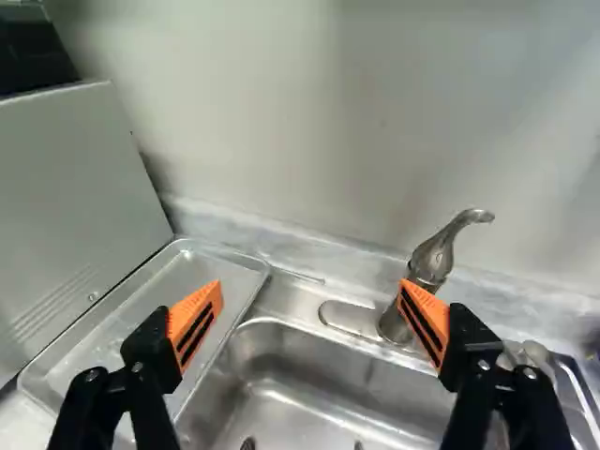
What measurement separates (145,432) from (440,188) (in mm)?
378

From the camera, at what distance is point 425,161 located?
12.12 inches

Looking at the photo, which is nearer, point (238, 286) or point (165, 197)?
point (238, 286)

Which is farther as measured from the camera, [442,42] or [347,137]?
[347,137]

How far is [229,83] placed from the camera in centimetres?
32.2

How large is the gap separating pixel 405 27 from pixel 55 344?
23.95 inches

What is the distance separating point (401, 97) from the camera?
10.73 inches

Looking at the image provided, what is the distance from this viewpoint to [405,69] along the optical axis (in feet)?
0.838

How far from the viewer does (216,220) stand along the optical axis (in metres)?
0.471

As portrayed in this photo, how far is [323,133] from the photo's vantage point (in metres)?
0.326

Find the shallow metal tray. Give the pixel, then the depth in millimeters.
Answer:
(141, 305), 387 millimeters

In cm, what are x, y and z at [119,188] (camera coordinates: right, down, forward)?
(-29.6, -7.2, 34.7)

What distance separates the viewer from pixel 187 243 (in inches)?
19.19

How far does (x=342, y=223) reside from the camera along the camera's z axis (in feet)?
1.349

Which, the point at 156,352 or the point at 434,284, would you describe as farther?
the point at 434,284

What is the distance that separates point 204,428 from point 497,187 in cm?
55.0

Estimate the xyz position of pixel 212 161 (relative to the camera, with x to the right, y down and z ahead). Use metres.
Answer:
(-0.177, -0.135, 0.413)

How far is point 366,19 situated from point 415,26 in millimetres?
54
